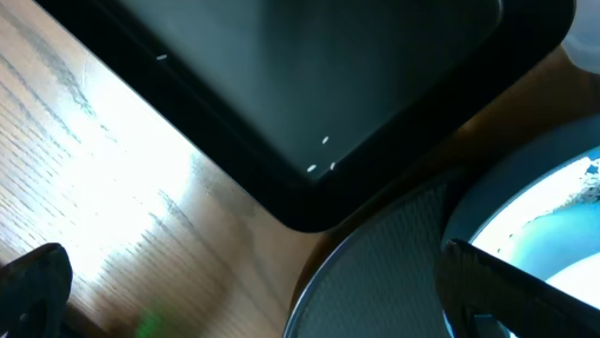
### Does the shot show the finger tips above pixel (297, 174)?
no

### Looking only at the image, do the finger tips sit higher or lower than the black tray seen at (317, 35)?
lower

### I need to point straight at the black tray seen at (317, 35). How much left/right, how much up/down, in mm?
right: 38 mm and up: 21 mm

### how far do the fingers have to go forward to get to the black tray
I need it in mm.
around 158 mm

